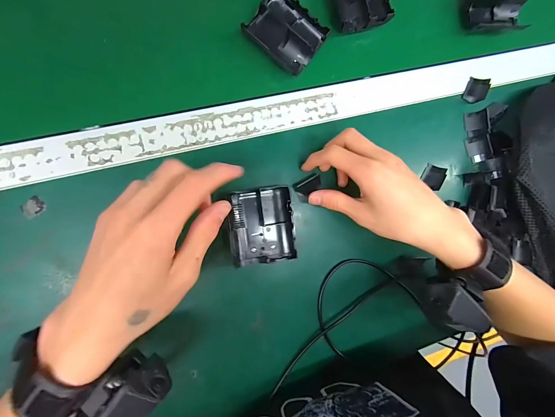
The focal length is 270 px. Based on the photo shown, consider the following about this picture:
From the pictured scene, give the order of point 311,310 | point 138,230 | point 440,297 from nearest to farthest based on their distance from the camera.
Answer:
point 138,230 < point 440,297 < point 311,310

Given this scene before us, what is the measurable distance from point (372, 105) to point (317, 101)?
0.244ft

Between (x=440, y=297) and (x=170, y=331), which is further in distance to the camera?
(x=170, y=331)

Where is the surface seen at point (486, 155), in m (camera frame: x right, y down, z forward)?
(0.265, -0.068, 0.341)

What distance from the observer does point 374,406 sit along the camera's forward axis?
0.775 ft

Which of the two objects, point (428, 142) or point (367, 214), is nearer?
point (367, 214)

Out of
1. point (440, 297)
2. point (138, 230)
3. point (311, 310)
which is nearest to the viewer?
point (138, 230)

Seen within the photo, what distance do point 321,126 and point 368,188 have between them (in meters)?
0.108

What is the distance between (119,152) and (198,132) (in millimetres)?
83

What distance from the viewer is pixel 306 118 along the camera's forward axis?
31.0cm

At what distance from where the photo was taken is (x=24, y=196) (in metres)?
0.257

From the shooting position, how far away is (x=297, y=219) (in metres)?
0.314

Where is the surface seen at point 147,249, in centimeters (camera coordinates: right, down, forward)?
(-8.0, 2.5, 16.4)

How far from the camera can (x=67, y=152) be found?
264mm

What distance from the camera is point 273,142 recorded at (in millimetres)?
306

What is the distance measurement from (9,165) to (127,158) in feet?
0.350

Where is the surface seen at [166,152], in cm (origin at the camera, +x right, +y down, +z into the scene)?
(-12.0, -6.1, 28.4)

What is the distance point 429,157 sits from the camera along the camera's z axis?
13.64 inches

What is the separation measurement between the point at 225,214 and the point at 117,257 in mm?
77

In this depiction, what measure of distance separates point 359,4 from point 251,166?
22.8cm

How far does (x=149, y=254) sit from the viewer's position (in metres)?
0.166

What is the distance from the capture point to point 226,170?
19.9cm
